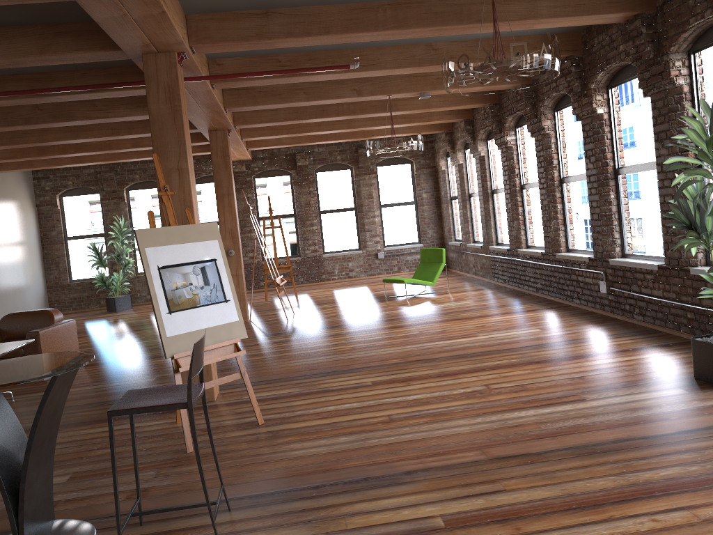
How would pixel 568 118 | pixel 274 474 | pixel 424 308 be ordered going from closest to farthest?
pixel 274 474
pixel 568 118
pixel 424 308

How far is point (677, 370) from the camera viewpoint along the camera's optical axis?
4927 millimetres

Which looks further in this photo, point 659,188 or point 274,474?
point 659,188

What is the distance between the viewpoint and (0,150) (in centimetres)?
1075

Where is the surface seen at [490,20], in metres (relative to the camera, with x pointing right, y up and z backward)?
(1.23, 2.00, -5.65)

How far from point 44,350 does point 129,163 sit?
7783 millimetres

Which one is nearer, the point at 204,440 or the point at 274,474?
the point at 274,474

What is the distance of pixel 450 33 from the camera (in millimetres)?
5849

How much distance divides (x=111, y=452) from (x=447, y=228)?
12.3m

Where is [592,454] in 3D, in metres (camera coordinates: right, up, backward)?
(1.34, -1.23, -3.52)

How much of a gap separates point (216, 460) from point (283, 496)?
44 centimetres

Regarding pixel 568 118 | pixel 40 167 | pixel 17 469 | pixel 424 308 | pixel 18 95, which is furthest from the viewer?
pixel 40 167

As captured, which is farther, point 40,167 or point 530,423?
point 40,167

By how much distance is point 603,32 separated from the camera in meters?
6.81

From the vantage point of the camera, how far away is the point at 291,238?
14.8 meters

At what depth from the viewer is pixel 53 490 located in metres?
3.82

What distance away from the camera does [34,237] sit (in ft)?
45.1

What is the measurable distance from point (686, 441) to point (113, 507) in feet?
10.8

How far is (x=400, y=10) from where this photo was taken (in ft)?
18.2

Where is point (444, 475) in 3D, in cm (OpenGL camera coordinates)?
(49, -132, -345)

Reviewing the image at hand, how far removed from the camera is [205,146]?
1256cm

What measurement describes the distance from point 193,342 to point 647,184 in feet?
16.4

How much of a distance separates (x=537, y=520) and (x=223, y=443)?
2.32m
